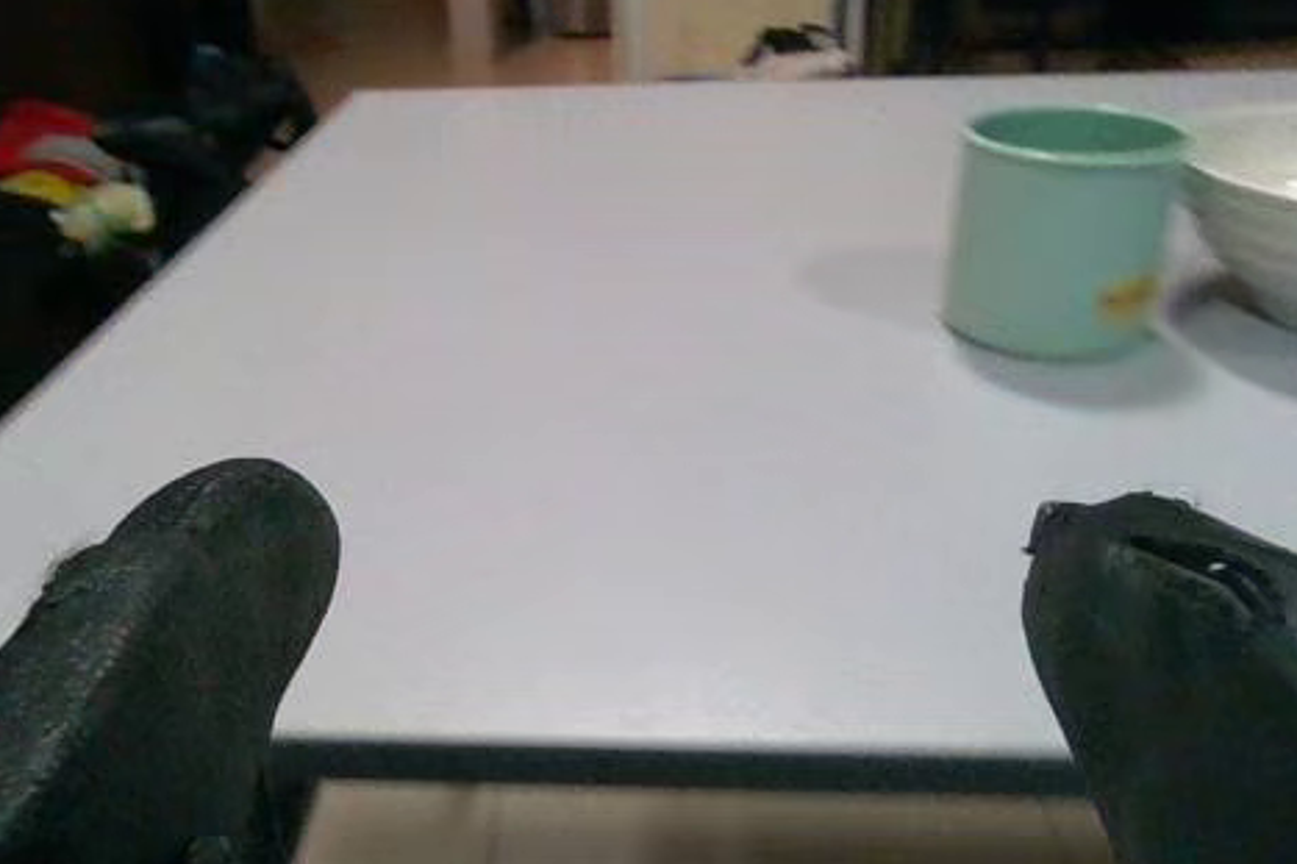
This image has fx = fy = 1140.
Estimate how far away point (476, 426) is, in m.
0.395
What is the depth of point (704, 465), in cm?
36.6
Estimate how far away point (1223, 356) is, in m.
0.410
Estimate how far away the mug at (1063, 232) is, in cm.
40.0
